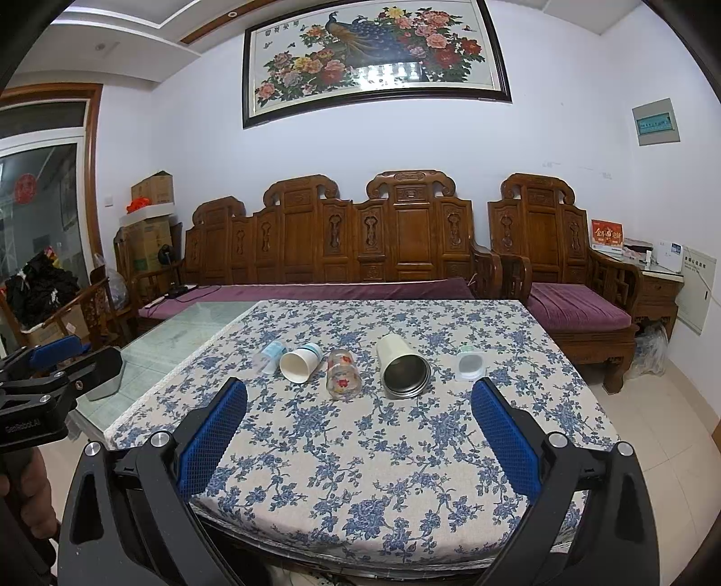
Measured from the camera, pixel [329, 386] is 0.503 meters away.
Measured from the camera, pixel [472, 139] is 1.333 meters away.
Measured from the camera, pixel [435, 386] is 0.510 meters away.
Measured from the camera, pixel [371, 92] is 1.352 meters away.
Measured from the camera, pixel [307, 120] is 1.496 meters away.
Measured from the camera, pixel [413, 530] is 0.242 meters away.
